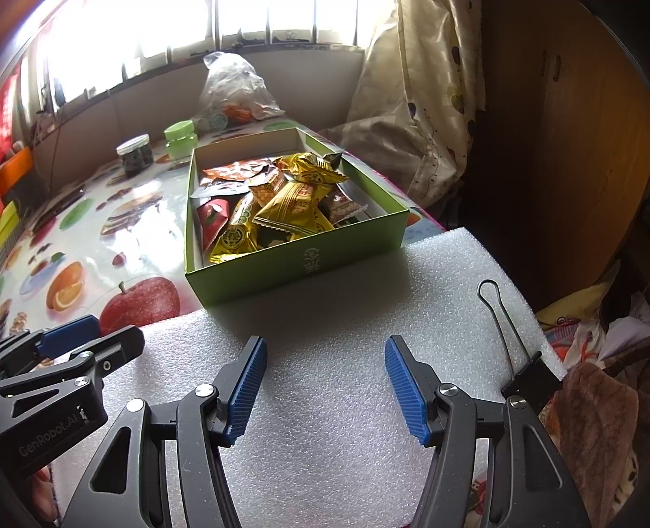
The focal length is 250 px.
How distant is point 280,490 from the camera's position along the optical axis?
0.076 m

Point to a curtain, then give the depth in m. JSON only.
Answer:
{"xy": [410, 101], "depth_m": 0.471}

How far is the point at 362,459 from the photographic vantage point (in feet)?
0.287

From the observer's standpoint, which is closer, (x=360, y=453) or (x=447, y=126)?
(x=360, y=453)

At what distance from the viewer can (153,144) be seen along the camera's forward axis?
474mm

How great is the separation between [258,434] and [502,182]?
2.982 feet

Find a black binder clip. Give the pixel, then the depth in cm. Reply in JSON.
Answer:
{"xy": [523, 373], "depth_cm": 10.7}

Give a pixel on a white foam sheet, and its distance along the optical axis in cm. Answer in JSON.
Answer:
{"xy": [345, 366], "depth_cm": 11.9}

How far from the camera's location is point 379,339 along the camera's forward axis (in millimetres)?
128

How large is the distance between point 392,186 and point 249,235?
0.174 m

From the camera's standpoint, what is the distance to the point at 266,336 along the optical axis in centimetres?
13.0

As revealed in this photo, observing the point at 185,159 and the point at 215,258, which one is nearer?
the point at 215,258

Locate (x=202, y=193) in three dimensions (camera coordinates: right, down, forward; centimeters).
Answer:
(-10.8, -7.3, 19.3)

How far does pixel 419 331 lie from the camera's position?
0.426 feet

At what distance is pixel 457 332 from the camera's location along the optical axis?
0.128m

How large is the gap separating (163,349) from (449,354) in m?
0.162

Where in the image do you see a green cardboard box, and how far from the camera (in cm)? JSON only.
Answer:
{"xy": [293, 268], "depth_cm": 15.0}

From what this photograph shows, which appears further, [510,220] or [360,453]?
[510,220]

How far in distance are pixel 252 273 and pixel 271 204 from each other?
4.6cm

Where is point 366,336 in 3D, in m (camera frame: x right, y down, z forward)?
(0.022, 0.032, 0.130)

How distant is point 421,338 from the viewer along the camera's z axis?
0.417 ft
